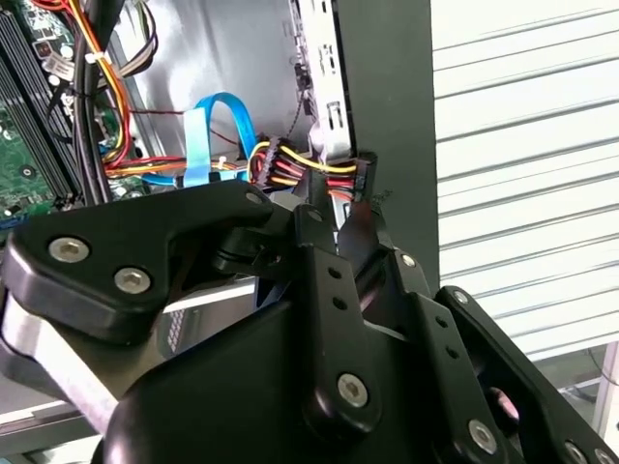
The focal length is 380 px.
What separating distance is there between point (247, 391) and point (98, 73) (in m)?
0.229

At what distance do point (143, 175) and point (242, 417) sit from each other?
0.785 ft

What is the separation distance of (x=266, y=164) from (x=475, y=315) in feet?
0.370

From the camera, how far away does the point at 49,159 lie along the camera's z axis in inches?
11.60

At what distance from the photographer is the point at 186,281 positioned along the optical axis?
10.1 cm

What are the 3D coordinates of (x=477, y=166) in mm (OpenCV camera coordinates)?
(164, -61, 369)

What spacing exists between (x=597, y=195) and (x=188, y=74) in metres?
0.424

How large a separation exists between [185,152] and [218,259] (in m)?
0.249

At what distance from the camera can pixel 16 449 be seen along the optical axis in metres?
0.221

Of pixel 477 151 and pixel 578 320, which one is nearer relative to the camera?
pixel 477 151

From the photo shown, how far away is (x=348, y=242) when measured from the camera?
14.8cm

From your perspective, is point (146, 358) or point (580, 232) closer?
point (146, 358)

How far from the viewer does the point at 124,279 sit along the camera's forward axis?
0.067 metres

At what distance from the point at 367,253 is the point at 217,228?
2.16 inches

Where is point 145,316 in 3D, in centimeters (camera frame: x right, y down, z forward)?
(-2.8, 1.5, 6.5)

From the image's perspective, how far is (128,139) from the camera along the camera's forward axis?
23.6 centimetres

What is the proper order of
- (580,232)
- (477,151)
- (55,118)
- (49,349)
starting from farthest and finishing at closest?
(580,232) > (477,151) > (55,118) > (49,349)

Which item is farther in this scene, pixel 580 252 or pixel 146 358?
pixel 580 252

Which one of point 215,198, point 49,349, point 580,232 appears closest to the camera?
point 49,349

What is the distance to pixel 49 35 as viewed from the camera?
0.850 feet

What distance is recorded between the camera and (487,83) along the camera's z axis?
13.05 inches

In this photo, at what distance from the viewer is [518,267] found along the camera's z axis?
0.435 meters

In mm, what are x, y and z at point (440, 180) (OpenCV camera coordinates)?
(129, -48, 373)
